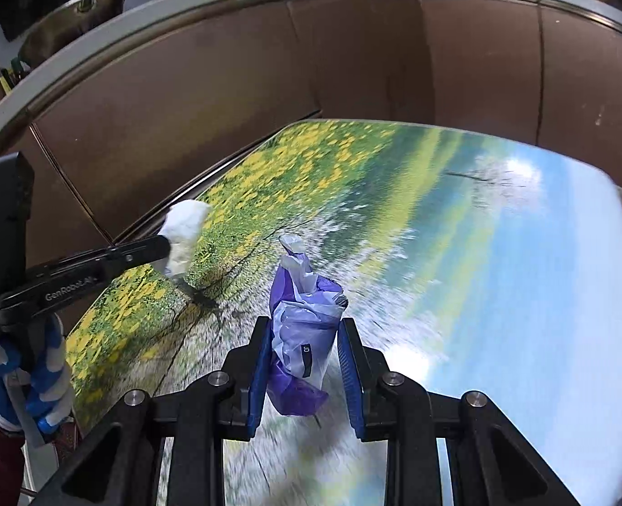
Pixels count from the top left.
Can you tell how far the purple wrapper at x=303, y=340 is from the camera, in millimeters?
=> 106
Can you tell how far the spot at x=438, y=258 is from the camera, in millimeters?
=> 217
Can you tell how far the spot at x=357, y=213 is from the camera, in millimeters?
=> 282
Can you tell how far the spot at x=353, y=32 is from the camera, in millimeters?
=> 581
Can you tell how far the spot at x=473, y=317 is from the camera, in millimeters?
=> 174
Can you tell how far the spot at x=323, y=476 is from the camera, in millimeters?
=> 129
Please tell me whether the spot at x=291, y=14 or the spot at x=323, y=81 is farther from the camera.
=> spot at x=323, y=81
